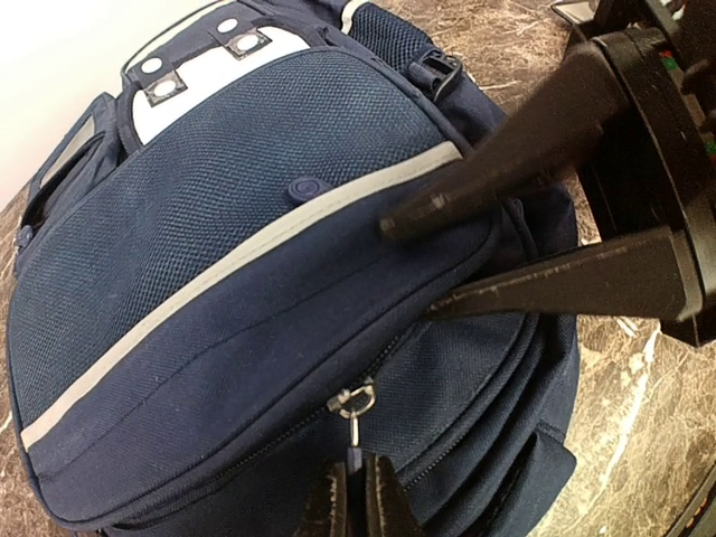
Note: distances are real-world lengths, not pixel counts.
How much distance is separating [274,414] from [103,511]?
0.242ft

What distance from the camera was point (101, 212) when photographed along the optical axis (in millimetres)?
144

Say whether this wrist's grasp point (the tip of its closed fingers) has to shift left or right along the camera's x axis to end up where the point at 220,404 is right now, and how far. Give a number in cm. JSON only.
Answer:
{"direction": "left", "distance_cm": 3.8}

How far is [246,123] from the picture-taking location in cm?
15.2

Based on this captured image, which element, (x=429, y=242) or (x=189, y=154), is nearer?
(x=429, y=242)

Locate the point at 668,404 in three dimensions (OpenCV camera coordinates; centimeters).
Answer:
(19.9, 8.3, 17.1)

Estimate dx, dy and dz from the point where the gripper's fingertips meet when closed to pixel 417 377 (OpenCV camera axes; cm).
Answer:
(1.9, -2.2, 1.9)

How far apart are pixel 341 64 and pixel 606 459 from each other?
258 mm

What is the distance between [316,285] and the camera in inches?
4.33

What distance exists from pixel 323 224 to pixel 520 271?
0.059 meters

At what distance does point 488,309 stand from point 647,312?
0.042m

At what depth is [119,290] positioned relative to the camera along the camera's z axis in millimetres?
123

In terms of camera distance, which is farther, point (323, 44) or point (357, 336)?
point (323, 44)

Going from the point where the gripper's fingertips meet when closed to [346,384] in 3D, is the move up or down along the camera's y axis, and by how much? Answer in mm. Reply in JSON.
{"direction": "up", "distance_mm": 24}

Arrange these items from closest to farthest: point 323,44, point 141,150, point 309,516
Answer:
point 309,516, point 141,150, point 323,44

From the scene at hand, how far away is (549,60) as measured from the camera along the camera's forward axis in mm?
306

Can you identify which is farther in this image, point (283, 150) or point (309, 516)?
point (283, 150)

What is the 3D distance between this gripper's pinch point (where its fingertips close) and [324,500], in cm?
2.4

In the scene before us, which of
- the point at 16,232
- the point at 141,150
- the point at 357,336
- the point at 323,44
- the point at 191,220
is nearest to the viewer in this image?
the point at 357,336

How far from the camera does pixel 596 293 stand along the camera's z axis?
77mm

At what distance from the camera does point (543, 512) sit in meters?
0.127

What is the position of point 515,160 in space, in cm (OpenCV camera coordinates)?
(4.1, -2.7, 8.5)

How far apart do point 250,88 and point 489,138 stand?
12.1 centimetres

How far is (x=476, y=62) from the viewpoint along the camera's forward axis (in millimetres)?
318

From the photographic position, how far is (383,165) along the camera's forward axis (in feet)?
0.454

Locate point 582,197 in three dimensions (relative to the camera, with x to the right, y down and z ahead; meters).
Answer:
(0.169, -0.053, 0.239)

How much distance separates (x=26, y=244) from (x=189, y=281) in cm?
15.6
